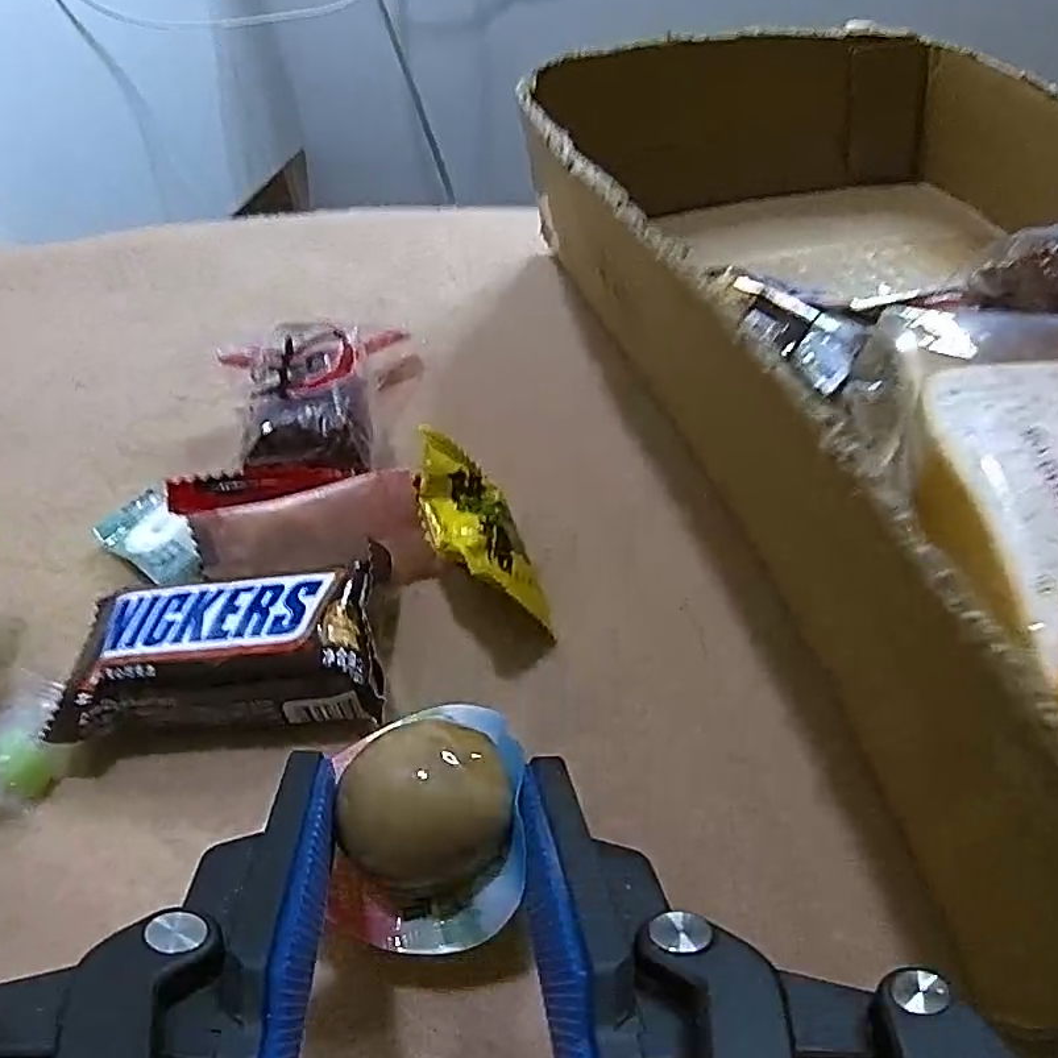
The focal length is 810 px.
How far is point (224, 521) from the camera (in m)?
0.169
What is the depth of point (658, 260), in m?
0.134
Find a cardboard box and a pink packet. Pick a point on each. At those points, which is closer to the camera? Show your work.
Cardboard box: pixel (839, 160), depth ≈ 23.6 cm
Pink packet: pixel (319, 529), depth ≈ 16.7 cm
Comparison: 16.7 < 23.6
Answer: pink packet
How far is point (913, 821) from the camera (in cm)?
11.1
